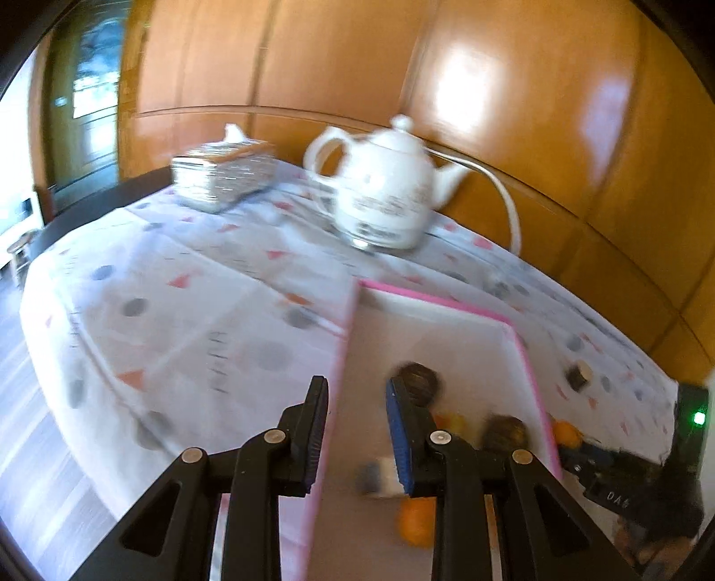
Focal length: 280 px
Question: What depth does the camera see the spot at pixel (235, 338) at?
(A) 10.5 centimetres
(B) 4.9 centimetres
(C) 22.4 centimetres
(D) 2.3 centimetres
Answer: (C) 22.4 centimetres

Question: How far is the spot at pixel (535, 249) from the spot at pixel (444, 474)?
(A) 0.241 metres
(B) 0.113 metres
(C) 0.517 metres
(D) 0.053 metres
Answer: (C) 0.517 metres

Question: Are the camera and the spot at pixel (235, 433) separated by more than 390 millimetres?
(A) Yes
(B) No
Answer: (B) No

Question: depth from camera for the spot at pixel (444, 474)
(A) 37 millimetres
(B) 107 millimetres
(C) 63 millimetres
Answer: (C) 63 millimetres

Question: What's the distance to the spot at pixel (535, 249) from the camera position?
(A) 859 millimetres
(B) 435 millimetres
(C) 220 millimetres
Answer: (B) 435 millimetres

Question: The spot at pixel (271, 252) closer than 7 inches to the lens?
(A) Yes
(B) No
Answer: (B) No

